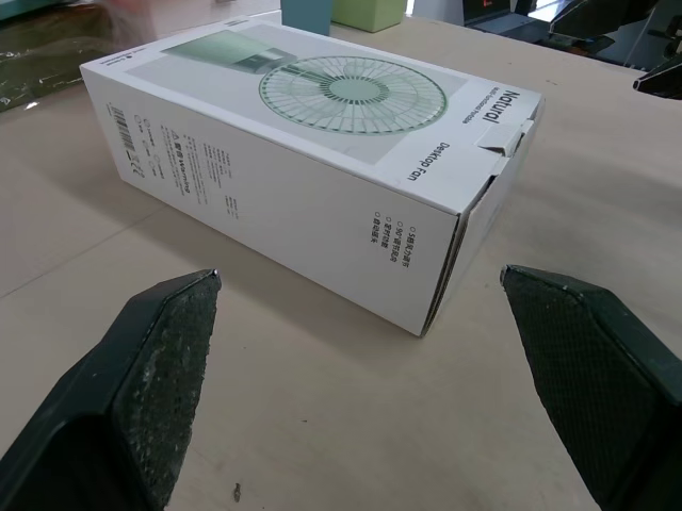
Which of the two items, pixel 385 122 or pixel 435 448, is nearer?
pixel 435 448

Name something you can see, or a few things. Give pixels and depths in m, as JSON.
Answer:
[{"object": "box", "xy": [320, 160], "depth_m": 0.193}]

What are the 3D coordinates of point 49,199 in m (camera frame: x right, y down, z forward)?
(-0.203, -0.041, 0.287)

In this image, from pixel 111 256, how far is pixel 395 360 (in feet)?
0.590

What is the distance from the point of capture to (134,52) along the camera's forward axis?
27.3 cm

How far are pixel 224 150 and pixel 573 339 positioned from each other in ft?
0.646

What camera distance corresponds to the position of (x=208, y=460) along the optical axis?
0.554 feet

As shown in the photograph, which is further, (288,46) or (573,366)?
(288,46)

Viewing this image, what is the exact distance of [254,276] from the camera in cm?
24.7

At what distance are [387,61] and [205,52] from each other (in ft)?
0.411

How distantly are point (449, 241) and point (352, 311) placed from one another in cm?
7.7

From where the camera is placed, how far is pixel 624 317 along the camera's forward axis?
2.70 inches

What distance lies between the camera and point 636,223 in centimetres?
31.8

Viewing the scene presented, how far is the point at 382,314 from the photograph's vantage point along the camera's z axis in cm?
23.0

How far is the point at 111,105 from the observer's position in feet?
0.852

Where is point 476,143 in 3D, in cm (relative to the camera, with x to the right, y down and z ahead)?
(6.9, -5.9, 21.3)

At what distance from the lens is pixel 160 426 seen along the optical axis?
2.60 inches

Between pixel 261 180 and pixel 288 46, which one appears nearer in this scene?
pixel 261 180
